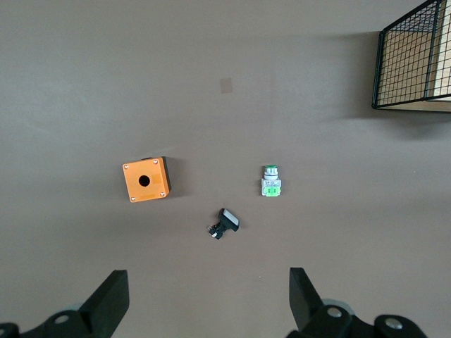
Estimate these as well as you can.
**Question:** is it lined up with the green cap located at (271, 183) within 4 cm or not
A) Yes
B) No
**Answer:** B)

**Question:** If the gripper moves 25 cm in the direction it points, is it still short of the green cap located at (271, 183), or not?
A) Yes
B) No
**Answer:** A)

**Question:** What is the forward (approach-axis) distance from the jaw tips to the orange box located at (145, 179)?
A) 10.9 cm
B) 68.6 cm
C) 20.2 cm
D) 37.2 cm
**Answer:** D)

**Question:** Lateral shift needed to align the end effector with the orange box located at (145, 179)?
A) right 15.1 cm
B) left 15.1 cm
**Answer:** B)

